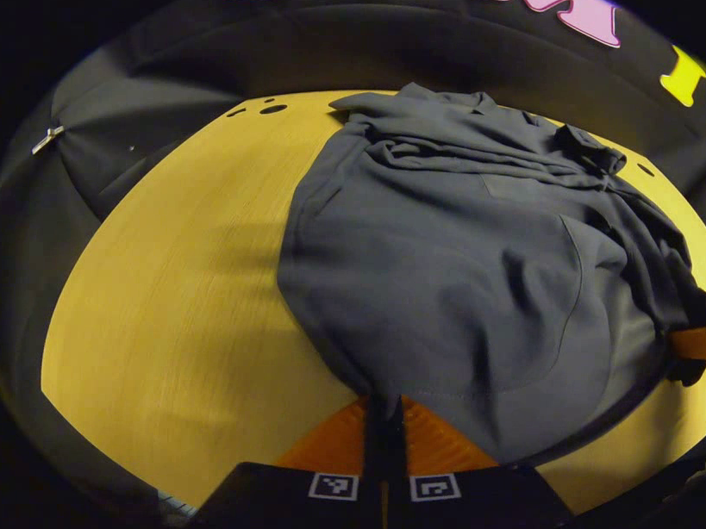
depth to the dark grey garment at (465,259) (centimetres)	17.6
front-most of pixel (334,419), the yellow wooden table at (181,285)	pixel (334,419)
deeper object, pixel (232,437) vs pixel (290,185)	pixel (290,185)
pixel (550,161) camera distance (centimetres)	23.5
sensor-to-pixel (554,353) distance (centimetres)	12.5
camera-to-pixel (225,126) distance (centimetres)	42.8
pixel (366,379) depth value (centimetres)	13.8
